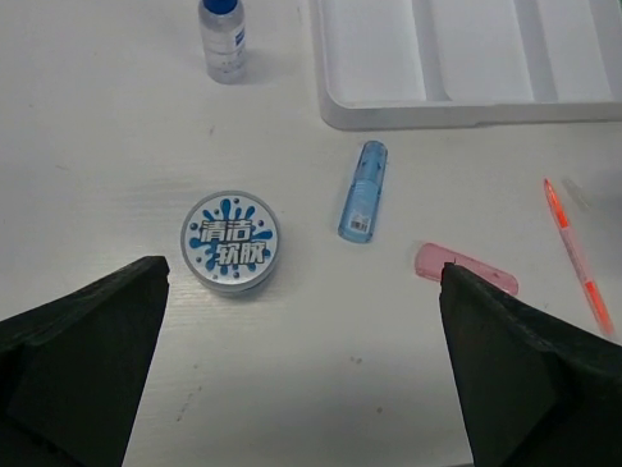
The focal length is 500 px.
1. Tell me how much more distant the spot at [127, 1] is than the spot at [167, 430]. I need it in cm. Number only.
5.8
2. Estimate depth: the spot at [350, 233]. I need it in cm. Number only.
38.8
3. In three-dimensional space, how far apart are the spot at [279, 104] and the spot at [595, 187]? I need it in cm. Number only.
28.6
4. Depth to the spot at [279, 104], please. I need it in cm. Number only.
41.5
